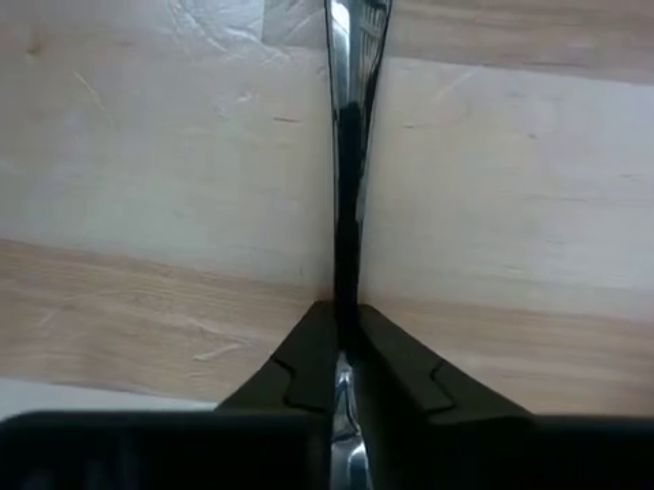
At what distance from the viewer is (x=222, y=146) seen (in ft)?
0.330

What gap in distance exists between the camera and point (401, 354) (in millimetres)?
77

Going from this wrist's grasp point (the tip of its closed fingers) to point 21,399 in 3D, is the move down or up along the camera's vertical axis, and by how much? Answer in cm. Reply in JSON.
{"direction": "down", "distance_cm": 2.3}

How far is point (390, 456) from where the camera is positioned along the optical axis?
0.239 ft

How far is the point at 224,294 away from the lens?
0.109 meters

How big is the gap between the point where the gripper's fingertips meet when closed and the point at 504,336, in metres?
0.040

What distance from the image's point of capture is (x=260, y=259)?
107 millimetres

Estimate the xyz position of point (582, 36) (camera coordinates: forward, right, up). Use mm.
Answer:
(97, 55, 45)

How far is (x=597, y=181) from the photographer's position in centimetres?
10.5

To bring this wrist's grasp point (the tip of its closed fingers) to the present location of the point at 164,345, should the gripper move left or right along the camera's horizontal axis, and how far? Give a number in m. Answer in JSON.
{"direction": "left", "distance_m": 0.047}

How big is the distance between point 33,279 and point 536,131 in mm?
125

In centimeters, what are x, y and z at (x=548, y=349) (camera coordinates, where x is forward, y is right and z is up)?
(11.4, 5.6, -2.6)

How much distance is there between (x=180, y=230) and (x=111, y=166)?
0.022 meters

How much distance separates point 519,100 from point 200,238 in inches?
3.12

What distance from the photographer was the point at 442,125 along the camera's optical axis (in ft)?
0.331

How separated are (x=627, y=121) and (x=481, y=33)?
0.039m

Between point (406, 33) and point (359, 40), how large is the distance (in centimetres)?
1.0

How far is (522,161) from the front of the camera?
4.06 inches

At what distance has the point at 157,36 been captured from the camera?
0.310 ft

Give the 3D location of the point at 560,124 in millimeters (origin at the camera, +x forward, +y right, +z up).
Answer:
(101, 52, 27)

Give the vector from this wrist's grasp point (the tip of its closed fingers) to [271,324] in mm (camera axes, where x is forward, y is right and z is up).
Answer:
(2, -19, -1)
